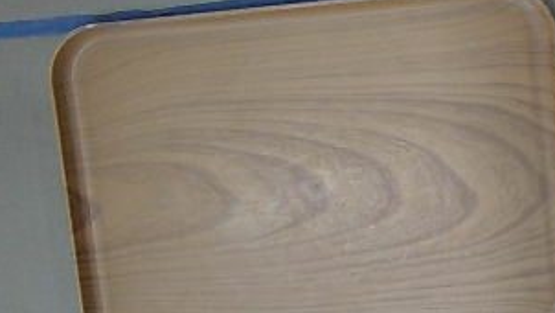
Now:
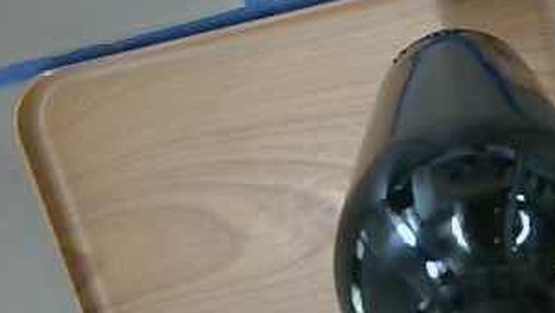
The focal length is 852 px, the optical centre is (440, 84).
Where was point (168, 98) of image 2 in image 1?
[190, 65]
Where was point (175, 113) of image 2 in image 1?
[194, 79]
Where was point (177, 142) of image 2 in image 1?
[191, 106]
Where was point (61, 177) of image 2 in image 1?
[80, 123]
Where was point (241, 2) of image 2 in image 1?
out of view
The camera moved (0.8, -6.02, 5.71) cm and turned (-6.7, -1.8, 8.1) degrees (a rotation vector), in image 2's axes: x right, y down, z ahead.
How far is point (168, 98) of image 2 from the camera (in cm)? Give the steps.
Same point in image 1: (190, 65)
Lens distortion: small
With the camera's turn undone = (190, 65) rotated by (6.7, 1.8, -8.1) degrees = (210, -1)
Parallax in y = -1 - 98 = -99 px
Pixels from centre = -1 - 84 = -85 px
Depth = (focal length * move down - pixels from centre * move ahead) / parallax = (852 * (-6.02) - (-85) * 5.71) / (-99) = (-5129.04 - (-485.35)) / (-99) = -4643.69 / (-99) = 46.9 cm
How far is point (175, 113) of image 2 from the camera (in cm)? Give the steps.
Same point in image 1: (194, 79)
Lens distortion: small
With the camera's turn undone = (194, 79) rotated by (6.7, 1.8, -8.1) degrees = (216, 13)
Parallax in y = 13 - 113 = -100 px
Pixels from centre = 13 - 84 = -71 px
Depth = (focal length * move down - pixels from centre * move ahead) / parallax = (852 * (-6.02) - (-71) * 5.71) / (-100) = (-5129.04 - (-405.41)) / (-100) = -4723.63 / (-100) = 47.2 cm
